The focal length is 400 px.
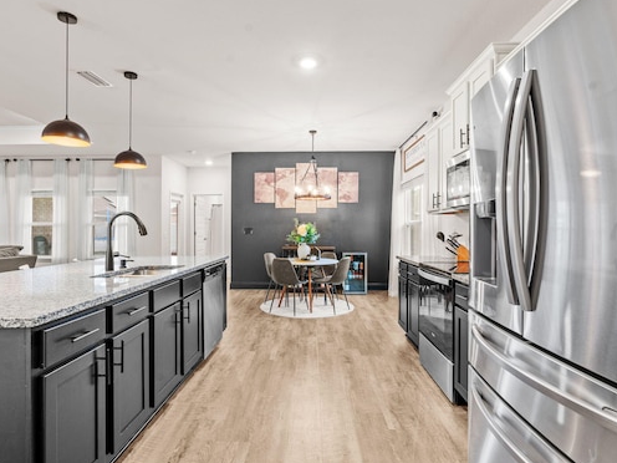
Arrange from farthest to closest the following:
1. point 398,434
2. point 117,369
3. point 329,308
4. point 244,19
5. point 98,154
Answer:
point 98,154 → point 329,308 → point 244,19 → point 398,434 → point 117,369

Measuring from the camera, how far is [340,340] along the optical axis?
4.27m

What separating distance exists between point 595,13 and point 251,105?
4226mm

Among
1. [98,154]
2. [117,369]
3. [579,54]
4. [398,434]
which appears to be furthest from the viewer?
[98,154]

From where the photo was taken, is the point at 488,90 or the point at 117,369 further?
the point at 117,369

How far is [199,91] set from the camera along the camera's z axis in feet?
14.2

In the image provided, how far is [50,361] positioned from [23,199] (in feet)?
26.9

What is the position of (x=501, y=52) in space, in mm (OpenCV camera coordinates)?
(1260, -1163, 2628)

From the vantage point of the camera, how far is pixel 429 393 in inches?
115

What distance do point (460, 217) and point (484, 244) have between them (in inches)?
105

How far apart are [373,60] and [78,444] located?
3.41 metres

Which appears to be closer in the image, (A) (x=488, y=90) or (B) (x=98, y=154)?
(A) (x=488, y=90)

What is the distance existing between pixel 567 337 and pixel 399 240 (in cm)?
627

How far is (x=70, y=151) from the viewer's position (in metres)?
7.65

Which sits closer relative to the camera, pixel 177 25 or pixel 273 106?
pixel 177 25

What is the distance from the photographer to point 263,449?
85.1 inches

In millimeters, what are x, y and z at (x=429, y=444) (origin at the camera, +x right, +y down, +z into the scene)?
(664, 1169, 2230)

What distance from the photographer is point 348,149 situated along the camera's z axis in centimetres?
754

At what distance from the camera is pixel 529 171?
111cm

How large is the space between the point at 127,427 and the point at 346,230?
19.5 ft

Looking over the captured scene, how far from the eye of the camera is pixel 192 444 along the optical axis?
219cm

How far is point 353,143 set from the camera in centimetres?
697

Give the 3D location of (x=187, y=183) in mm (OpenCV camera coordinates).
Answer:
(-2966, -1173, 9803)
